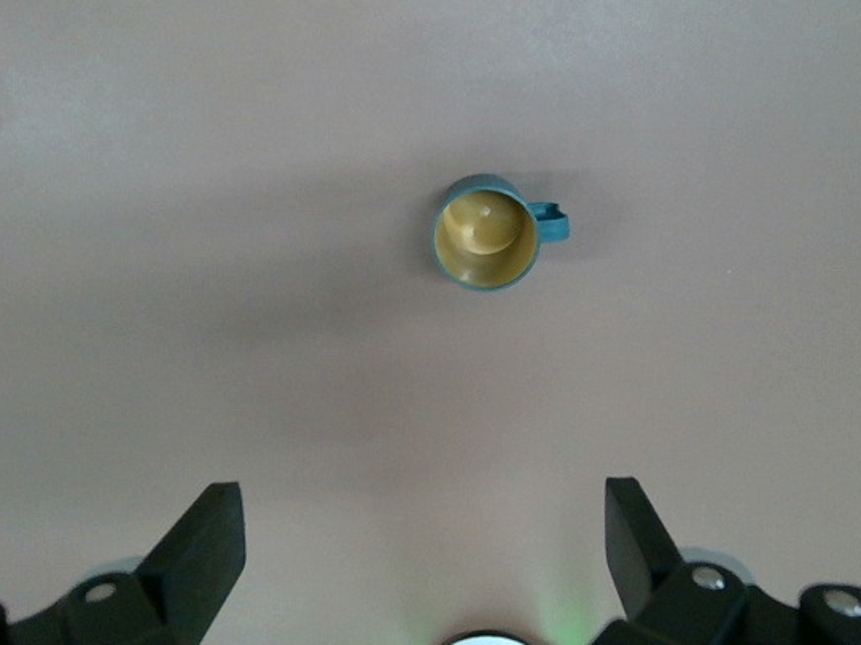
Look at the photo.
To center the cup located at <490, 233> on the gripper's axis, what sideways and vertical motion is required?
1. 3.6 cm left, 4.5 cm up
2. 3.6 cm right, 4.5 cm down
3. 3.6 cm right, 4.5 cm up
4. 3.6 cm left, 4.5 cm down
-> 3. 3.6 cm right, 4.5 cm up
